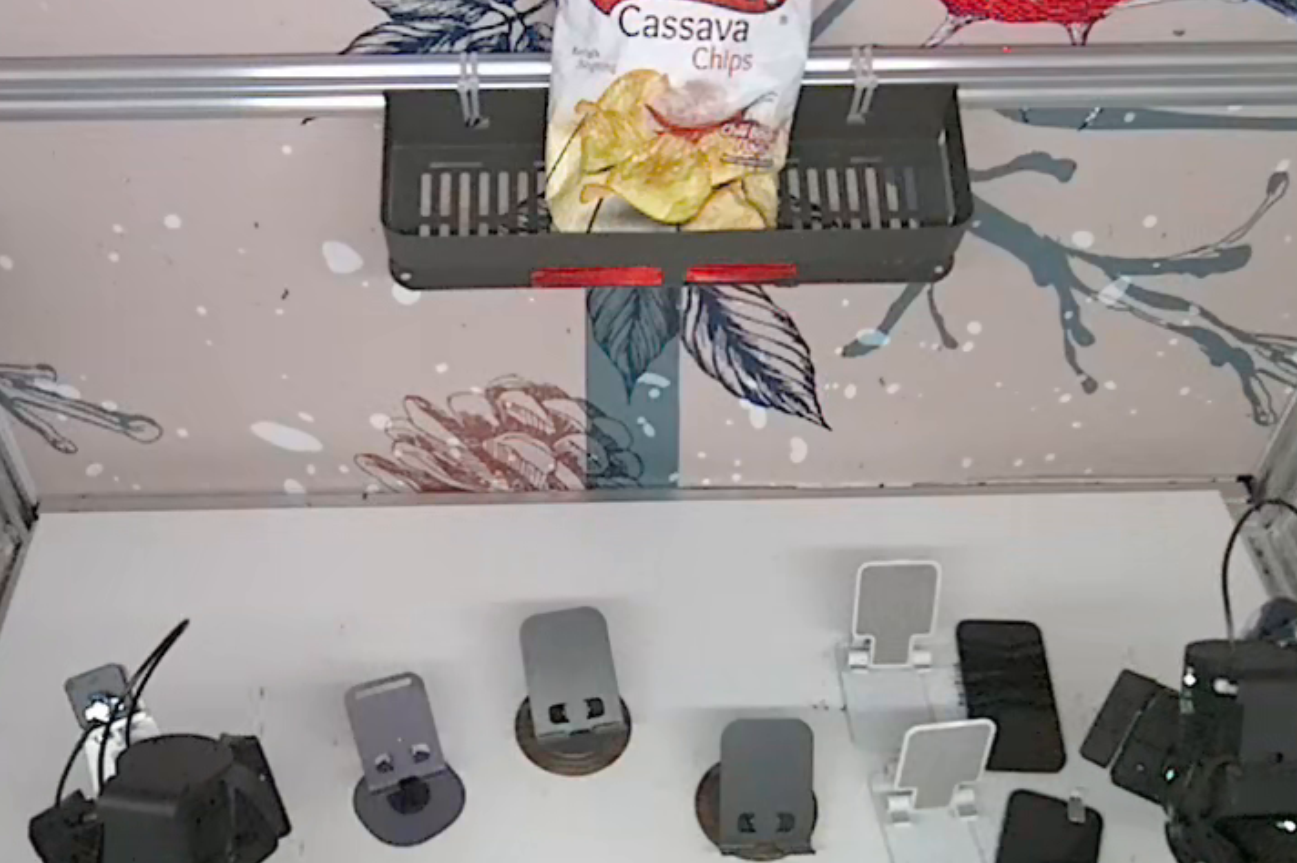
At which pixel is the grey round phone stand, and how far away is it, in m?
(412, 792), 1.020 m
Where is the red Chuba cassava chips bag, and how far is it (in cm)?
(671, 101), 87.4 cm
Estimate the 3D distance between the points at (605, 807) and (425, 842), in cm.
14.1
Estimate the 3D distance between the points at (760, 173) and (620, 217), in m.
0.10
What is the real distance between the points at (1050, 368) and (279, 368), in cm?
68.7
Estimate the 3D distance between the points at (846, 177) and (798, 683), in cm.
39.8
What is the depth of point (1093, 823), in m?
1.00
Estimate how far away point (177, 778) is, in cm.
64.6
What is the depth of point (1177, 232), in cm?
107.7
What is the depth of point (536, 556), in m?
1.25
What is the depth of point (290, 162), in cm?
102.0
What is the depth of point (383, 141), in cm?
90.7
